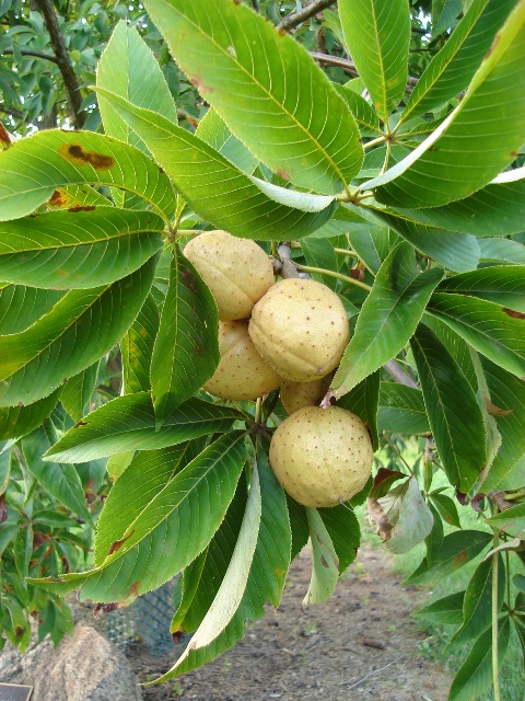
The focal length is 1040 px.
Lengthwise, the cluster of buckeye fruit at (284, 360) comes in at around 5 in.
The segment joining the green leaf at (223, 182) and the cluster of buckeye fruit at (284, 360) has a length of 3 in.
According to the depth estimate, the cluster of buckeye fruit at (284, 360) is 17 in from the camera.
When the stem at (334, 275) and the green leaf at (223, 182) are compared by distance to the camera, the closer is the green leaf.
